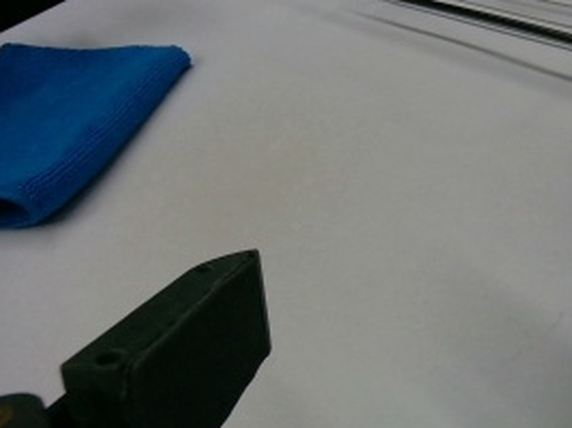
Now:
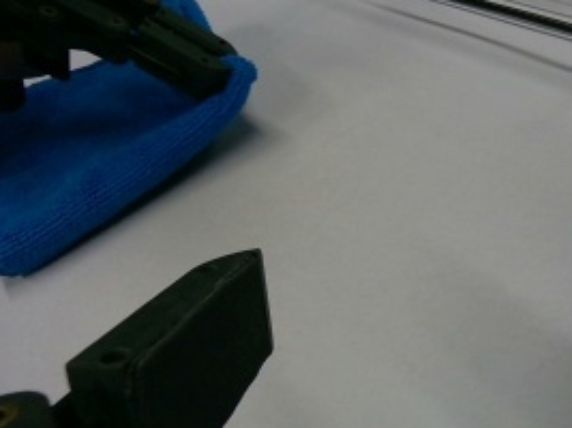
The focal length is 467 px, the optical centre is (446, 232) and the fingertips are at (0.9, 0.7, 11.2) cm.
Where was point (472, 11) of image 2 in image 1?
[454, 18]
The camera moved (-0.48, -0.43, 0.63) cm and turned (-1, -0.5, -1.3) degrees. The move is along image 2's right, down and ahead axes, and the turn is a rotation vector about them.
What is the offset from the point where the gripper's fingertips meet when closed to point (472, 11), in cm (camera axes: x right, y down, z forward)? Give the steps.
Same point in image 1: (454, 18)
Lens distortion: small
Corrected for the turn = (454, 18) rotated by (1, 0.5, 1.3) degrees = (463, 8)
Shift in x = 463 - 472 = -9 px, too small to triangulate
Estimated depth ≈ 27.9 cm
Right of the camera = (x - centre x) × depth / focal length = (472 - 446) × 27.9 / 467 = 1.6 cm
Down from the camera = (y - centre y) × depth / focal length = (11 - 232) × 27.9 / 467 = -13.2 cm
Offset = (right, down, depth) - fingertips = (1.6, -13.2, 27.9) - (0.9, 0.7, 11.2) = (0.7, -13.9, 16.7) cm
Between the fingers? no
